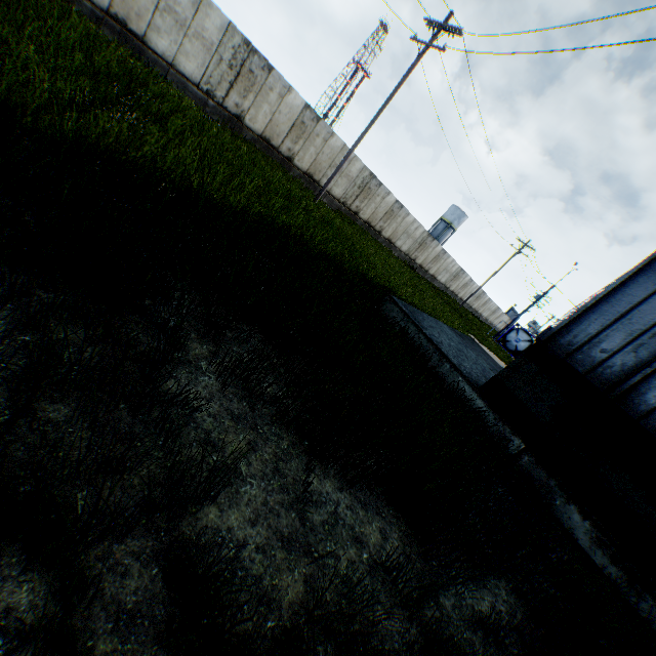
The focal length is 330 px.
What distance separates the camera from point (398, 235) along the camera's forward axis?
29.5 metres

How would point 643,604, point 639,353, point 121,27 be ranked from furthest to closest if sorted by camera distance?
point 121,27 → point 639,353 → point 643,604

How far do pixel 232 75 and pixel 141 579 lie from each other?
19131 millimetres

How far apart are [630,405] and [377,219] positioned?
2350 cm

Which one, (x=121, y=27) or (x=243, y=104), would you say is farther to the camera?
(x=243, y=104)

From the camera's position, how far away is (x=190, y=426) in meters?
2.38

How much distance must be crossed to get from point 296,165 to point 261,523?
21.0m

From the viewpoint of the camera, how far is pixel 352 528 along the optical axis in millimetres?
2686

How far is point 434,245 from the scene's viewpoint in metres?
33.6

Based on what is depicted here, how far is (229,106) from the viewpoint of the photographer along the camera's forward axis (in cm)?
1602

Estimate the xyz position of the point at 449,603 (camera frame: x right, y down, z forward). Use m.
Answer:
(1.03, 2.33, 2.78)

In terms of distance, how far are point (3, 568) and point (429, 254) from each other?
36313 millimetres

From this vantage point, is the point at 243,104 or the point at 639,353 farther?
the point at 243,104

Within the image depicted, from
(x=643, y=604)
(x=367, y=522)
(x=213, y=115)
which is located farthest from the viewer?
(x=213, y=115)

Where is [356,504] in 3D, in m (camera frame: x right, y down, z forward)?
(0.25, 1.58, 2.92)

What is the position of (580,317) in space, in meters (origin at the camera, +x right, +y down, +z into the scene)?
(4.96, -0.21, 6.43)

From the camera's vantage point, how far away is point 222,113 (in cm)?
1606

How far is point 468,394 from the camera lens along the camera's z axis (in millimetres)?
6883

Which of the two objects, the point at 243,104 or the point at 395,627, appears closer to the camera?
the point at 395,627

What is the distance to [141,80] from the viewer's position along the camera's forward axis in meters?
10.3

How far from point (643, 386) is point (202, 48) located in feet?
61.9

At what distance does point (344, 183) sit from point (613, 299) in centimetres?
1940

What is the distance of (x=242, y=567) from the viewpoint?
191cm
